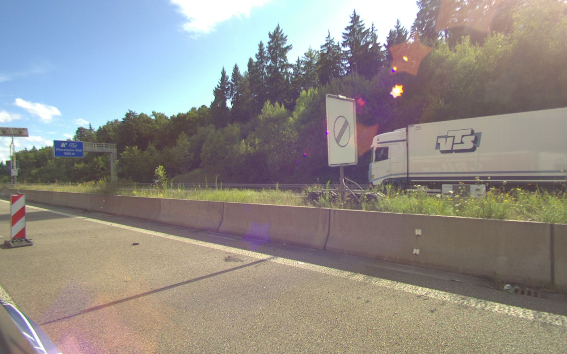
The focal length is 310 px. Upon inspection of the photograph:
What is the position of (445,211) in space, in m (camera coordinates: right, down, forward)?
(2.86, 0.59, 5.53)

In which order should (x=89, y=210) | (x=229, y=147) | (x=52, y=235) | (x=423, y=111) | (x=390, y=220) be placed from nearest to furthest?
(x=390, y=220)
(x=52, y=235)
(x=89, y=210)
(x=423, y=111)
(x=229, y=147)

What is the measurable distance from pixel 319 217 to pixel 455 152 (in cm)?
1147

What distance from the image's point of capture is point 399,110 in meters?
25.8

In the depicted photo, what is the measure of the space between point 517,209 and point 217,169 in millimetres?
43629

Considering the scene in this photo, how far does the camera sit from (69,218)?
40.9 ft

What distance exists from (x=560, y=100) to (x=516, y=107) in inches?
87.9

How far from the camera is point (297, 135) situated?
3240 cm

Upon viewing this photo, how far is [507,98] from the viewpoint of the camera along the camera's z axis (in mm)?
20479

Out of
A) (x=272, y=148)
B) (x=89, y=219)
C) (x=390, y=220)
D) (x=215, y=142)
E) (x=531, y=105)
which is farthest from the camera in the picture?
(x=215, y=142)

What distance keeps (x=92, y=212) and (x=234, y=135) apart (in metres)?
31.5

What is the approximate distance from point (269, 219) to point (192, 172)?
50269 mm

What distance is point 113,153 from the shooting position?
62.6 m

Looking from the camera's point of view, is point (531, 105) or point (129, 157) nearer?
point (531, 105)

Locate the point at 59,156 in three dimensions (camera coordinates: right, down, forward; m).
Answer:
(-40.92, -3.61, 55.20)

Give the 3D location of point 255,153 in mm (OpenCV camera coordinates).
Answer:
(-3400, -2829, 37949)

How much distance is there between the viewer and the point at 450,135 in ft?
50.0

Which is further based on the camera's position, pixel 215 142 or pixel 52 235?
pixel 215 142

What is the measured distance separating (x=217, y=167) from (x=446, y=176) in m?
36.3

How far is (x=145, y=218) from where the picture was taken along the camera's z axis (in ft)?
36.9

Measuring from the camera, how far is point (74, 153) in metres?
57.1

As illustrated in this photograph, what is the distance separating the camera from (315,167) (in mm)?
34215
